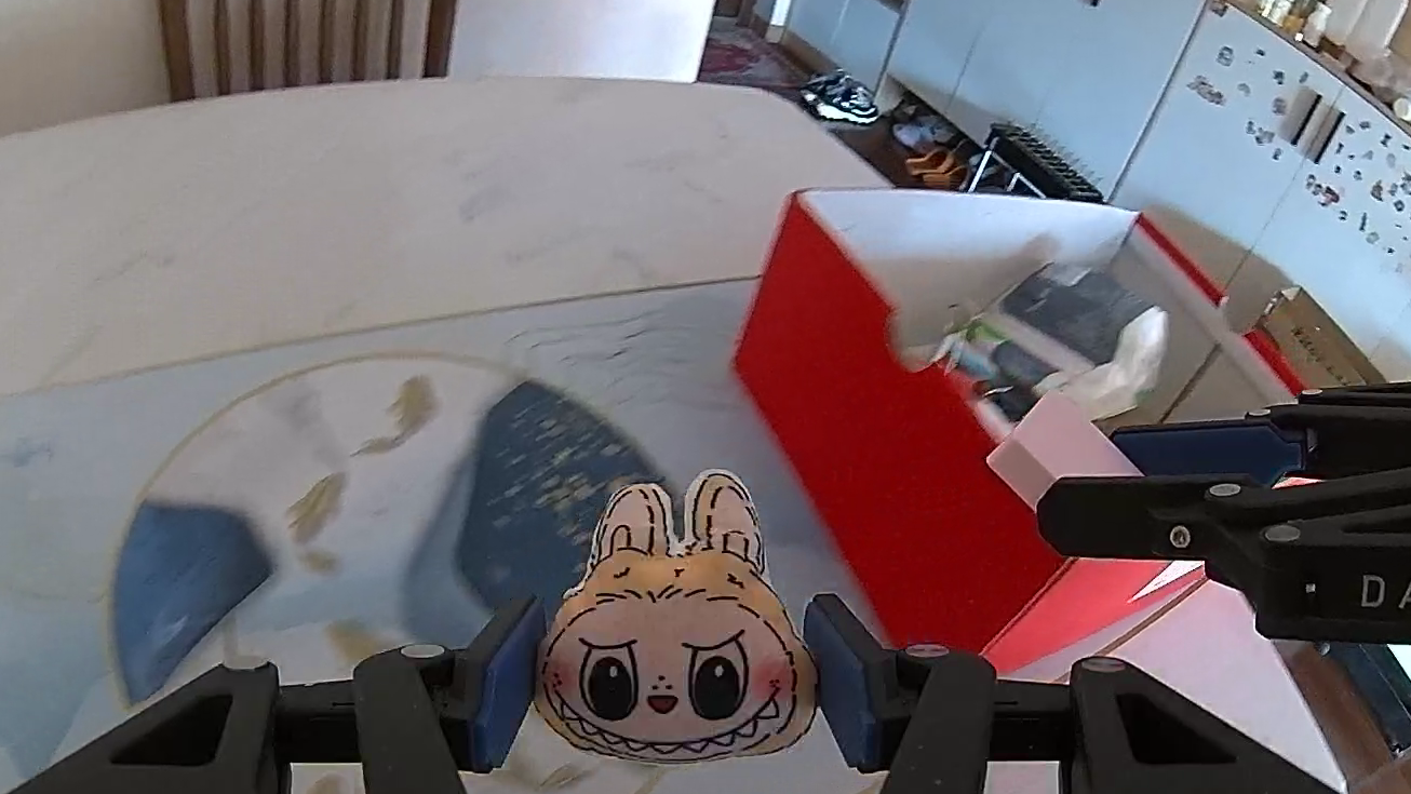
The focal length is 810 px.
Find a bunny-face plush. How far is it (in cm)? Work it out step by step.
Pixel: (673, 651)
Opposite edges: (548, 634), (783, 607)
Apparent span = √((783 − 548)² + (634 − 607)²) = 237 px
Physical span ≈ 4.1 cm
Depth = focal length × physical span / apparent span = 810 × 4.1 / 237 = 14.0 cm
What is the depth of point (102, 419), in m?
0.313
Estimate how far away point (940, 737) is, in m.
0.078
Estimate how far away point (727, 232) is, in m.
0.521
